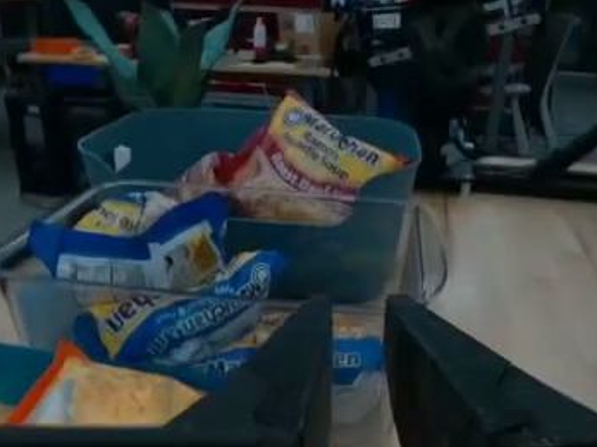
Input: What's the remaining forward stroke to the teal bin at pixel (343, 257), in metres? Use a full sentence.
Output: Along the tool axis, the teal bin at pixel (343, 257) sits beyond the tool tip by 0.278 metres.
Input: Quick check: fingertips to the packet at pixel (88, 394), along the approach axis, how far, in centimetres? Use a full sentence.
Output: Looking down the gripper's axis, the fingertips are behind the packet at pixel (88, 394) by 10.0 centimetres.
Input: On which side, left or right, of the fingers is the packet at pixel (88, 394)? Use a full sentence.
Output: To grasp the packet at pixel (88, 394), the jaws have to slide left.
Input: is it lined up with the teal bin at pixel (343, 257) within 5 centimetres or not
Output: no
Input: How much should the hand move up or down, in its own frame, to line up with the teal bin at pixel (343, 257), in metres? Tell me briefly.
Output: Go 0.102 metres down.
